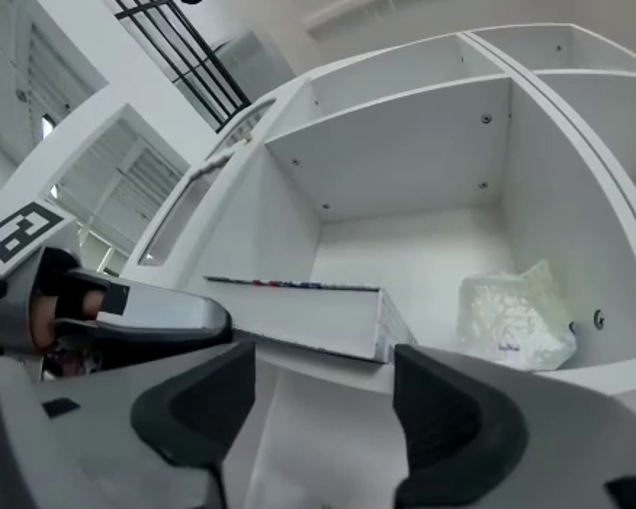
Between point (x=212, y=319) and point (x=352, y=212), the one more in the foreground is point (x=212, y=319).
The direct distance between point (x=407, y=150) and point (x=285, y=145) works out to 200 millimeters.
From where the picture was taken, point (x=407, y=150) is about 293 millimeters away.
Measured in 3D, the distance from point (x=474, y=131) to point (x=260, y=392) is 517 millimeters.
